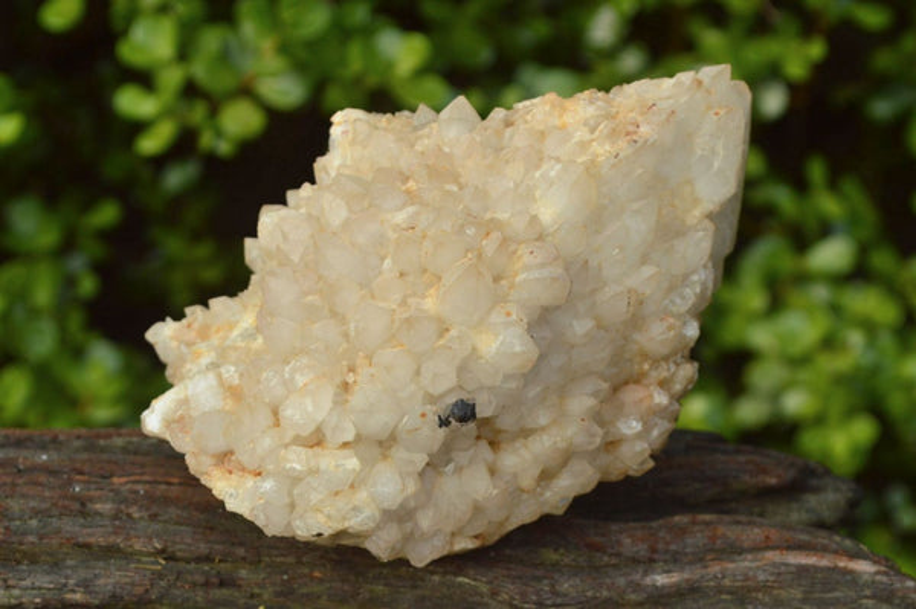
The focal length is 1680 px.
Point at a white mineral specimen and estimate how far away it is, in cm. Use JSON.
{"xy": [463, 318], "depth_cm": 37.7}
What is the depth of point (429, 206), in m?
0.388
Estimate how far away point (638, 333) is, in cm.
40.5
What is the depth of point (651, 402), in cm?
40.6
